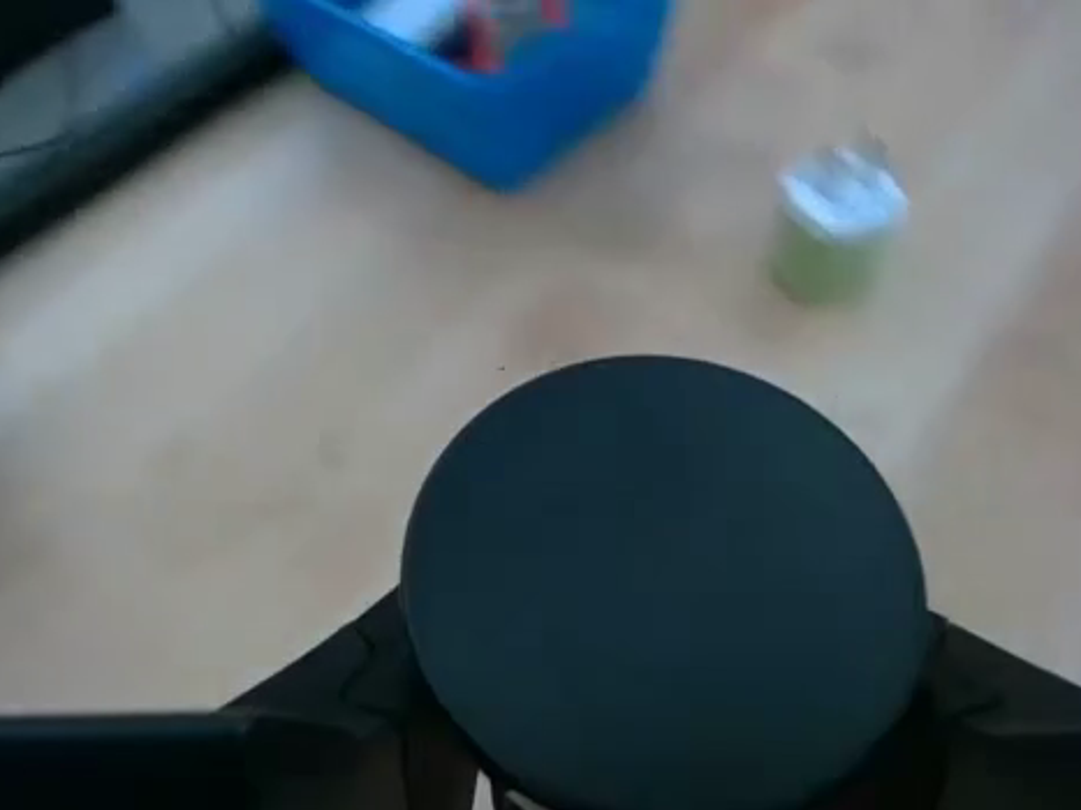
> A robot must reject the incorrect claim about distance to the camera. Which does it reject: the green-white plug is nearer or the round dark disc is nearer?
The green-white plug is nearer.
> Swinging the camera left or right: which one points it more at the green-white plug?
Right.
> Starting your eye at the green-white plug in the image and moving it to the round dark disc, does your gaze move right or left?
Left.
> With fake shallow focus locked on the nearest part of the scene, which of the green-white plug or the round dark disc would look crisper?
The round dark disc.
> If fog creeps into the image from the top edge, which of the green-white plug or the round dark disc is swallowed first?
The green-white plug.
